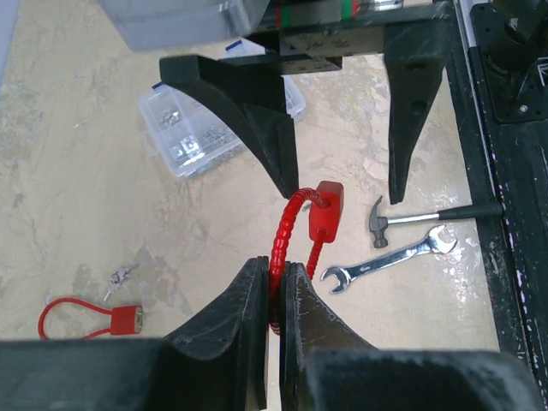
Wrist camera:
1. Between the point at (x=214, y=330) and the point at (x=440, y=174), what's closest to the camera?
The point at (x=214, y=330) is nearer the lens.
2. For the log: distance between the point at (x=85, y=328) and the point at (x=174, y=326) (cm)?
My estimate is 11.8 cm.
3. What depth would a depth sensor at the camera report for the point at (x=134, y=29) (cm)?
Looks like 10.1 cm.
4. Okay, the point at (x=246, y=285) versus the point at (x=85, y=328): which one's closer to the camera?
The point at (x=246, y=285), by the look of it.
